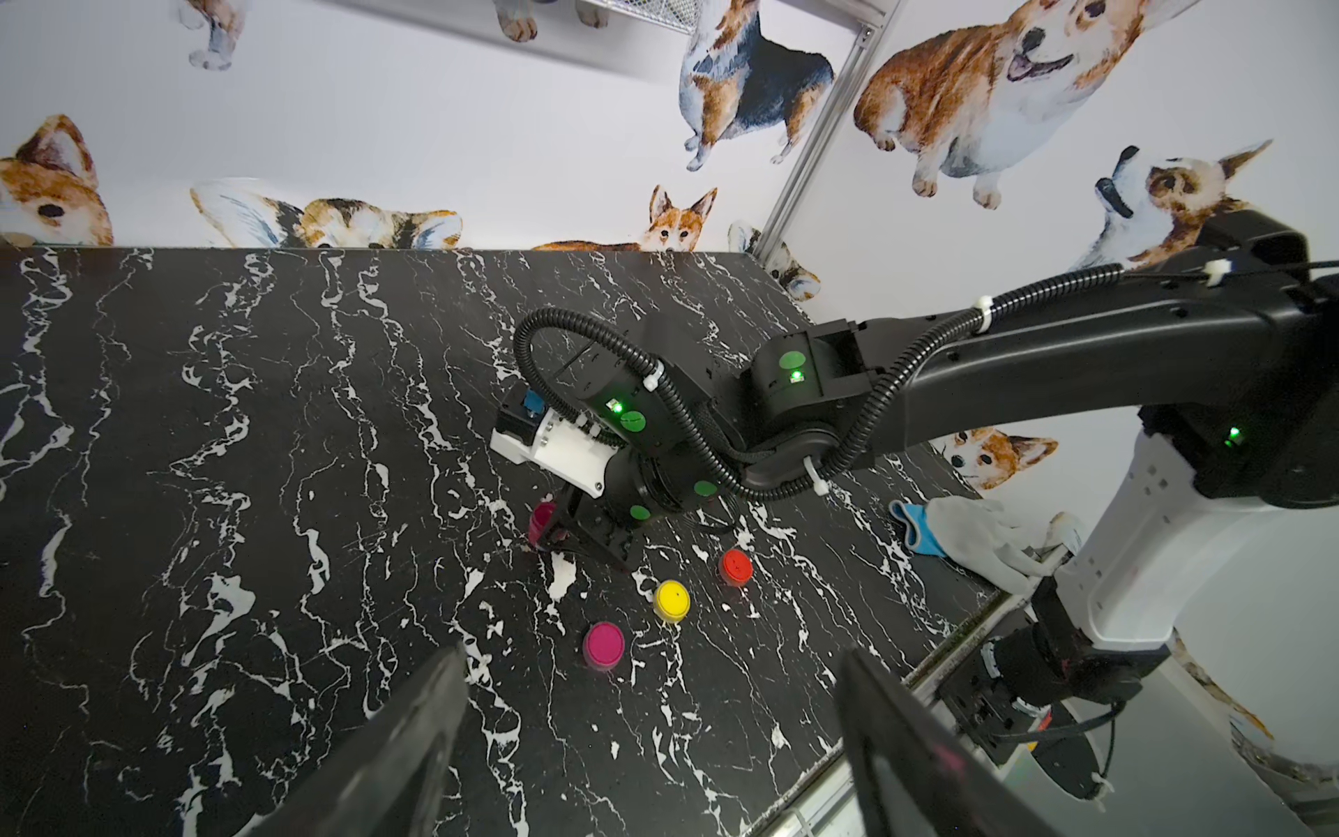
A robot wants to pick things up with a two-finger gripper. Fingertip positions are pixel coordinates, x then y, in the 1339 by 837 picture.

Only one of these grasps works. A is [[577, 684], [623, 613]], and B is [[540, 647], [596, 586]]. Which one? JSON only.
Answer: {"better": "A", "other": "misses"}

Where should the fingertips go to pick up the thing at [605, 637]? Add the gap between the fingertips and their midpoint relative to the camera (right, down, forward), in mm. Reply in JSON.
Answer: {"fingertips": [[578, 624], [628, 672]], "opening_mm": 55, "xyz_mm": [-43, 185, 387]}

